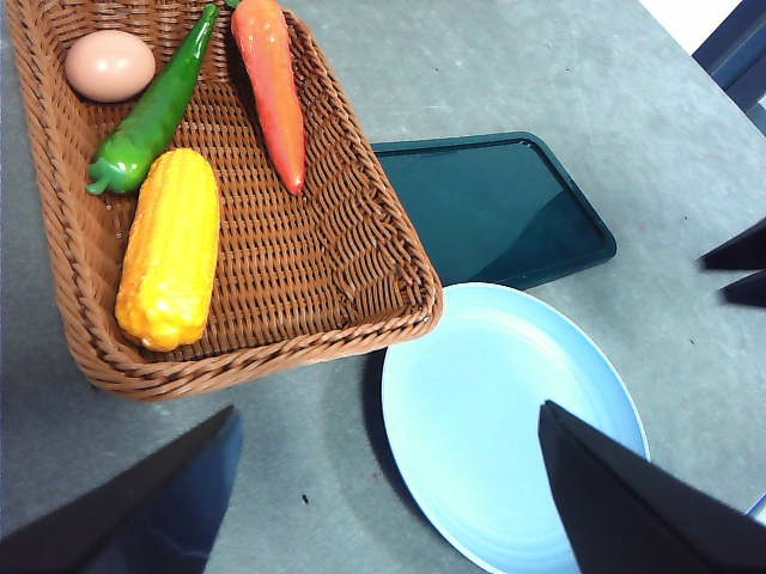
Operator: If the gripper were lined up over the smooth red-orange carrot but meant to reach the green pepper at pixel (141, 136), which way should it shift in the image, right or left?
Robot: left
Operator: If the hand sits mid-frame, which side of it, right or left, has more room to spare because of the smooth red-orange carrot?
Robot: right
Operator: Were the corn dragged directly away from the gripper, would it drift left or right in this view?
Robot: left
